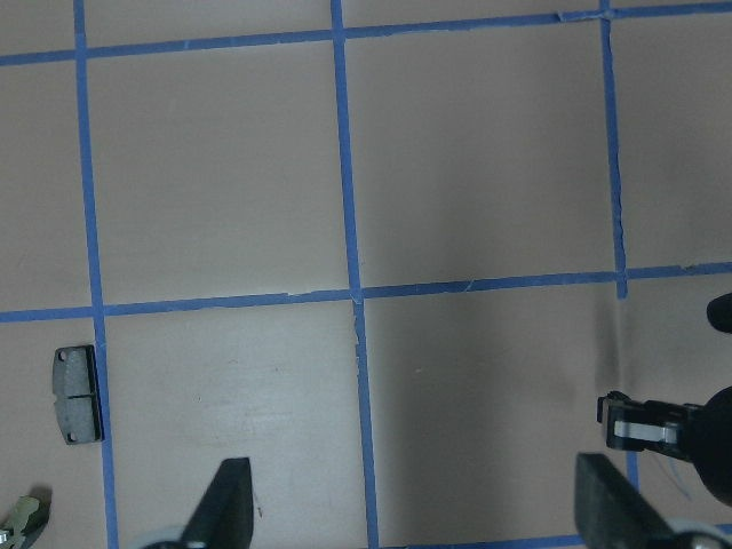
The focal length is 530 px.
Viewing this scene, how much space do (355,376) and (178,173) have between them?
24.8 cm

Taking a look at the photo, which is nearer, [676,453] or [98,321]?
[676,453]

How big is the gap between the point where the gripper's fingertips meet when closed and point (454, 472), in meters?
0.35

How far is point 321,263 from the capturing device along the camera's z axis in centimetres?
48.7

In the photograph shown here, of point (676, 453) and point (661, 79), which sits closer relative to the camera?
point (676, 453)

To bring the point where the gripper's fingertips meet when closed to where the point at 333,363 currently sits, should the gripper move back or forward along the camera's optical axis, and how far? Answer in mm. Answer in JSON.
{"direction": "forward", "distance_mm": 326}

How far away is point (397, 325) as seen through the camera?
1.593 feet

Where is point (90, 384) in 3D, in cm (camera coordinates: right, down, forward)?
(-25.3, 9.8, 48.2)

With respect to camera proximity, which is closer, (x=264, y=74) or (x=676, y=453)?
(x=676, y=453)

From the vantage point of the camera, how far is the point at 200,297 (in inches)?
19.22

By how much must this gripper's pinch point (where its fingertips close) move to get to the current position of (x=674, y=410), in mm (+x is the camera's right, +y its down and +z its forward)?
(186, 29, 184)

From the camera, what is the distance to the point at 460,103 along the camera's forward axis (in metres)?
0.48

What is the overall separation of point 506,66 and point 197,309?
360mm

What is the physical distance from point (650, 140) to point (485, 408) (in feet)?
0.94

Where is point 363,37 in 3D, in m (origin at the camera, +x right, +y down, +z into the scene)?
(-0.005, -0.219, 0.486)

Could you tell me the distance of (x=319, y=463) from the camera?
487mm

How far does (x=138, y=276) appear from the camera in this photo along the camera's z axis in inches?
19.24

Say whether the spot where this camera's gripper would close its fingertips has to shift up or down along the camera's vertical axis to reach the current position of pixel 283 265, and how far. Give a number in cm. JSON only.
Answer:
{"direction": "up", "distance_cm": 6.7}

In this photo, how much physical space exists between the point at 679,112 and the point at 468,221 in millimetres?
216

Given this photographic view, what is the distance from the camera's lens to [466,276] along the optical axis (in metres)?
0.48

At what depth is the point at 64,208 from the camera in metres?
0.49

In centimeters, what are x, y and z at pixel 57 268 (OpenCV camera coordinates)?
(-28.8, -0.8, 49.0)

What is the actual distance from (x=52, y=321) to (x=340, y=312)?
26.7cm

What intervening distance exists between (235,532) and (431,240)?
0.38 meters

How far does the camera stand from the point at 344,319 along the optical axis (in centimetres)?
48.6
